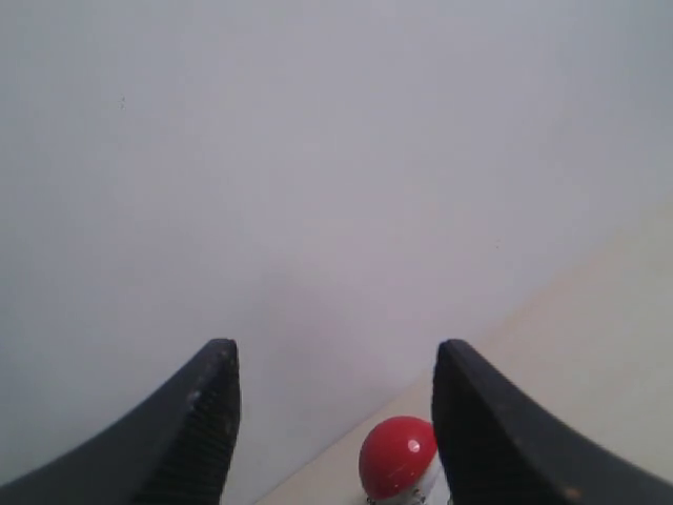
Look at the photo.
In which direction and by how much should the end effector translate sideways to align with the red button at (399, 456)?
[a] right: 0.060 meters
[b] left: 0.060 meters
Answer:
a
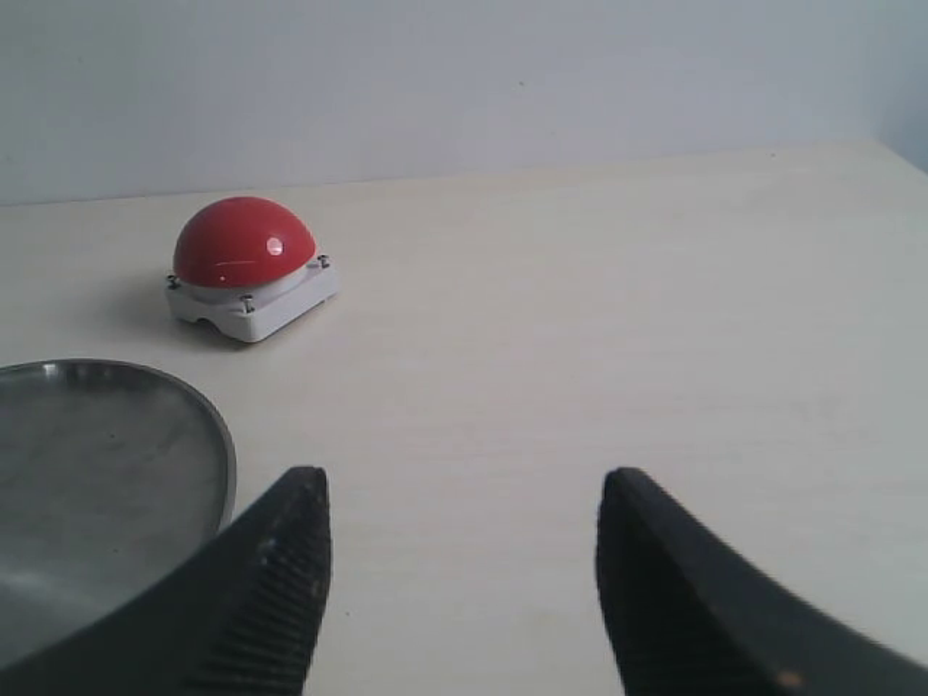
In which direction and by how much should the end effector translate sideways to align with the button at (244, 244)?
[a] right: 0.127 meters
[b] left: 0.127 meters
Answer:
b
